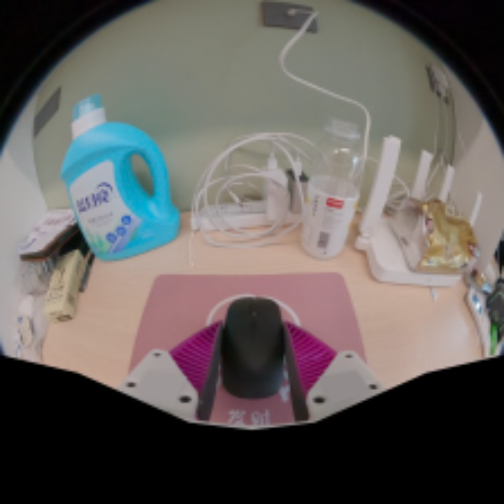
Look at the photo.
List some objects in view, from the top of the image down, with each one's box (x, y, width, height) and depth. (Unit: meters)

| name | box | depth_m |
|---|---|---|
| blue detergent bottle | [61, 94, 119, 167] | 0.222 |
| clear plastic bottle | [302, 119, 62, 140] | 0.194 |
| white wifi router | [356, 137, 126, 151] | 0.219 |
| white power adapter | [266, 153, 24, 70] | 0.267 |
| white power strip | [191, 200, 75, 30] | 0.317 |
| white power strip | [191, 212, 111, 20] | 0.309 |
| pink mouse pad | [130, 272, 237, 153] | 0.221 |

